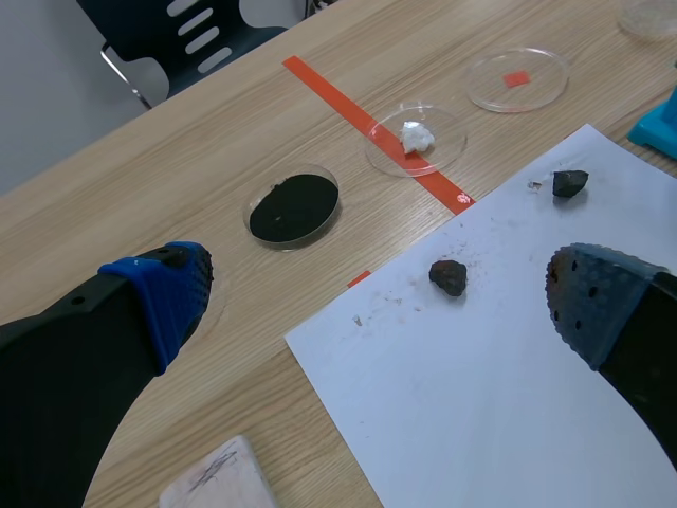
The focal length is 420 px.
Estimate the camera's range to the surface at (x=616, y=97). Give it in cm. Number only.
35.1

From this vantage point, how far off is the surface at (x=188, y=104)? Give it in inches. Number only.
19.9

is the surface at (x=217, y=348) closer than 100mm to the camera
no

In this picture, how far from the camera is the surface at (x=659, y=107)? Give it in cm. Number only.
31.1

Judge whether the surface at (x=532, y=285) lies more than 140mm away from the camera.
yes

